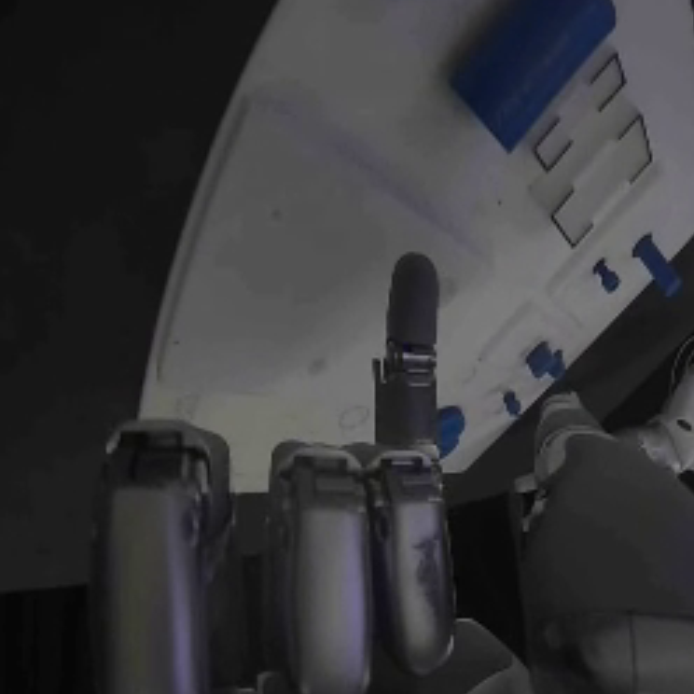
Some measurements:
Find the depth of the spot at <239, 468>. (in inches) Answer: 10.1in
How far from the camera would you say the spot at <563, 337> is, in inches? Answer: 11.7in
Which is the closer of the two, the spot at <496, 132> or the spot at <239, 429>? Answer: the spot at <496, 132>
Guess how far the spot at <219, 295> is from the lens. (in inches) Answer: 5.9in
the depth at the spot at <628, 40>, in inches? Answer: 5.1in
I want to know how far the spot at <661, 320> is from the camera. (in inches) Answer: 15.2in
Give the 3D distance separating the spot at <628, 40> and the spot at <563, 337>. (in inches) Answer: 8.5in
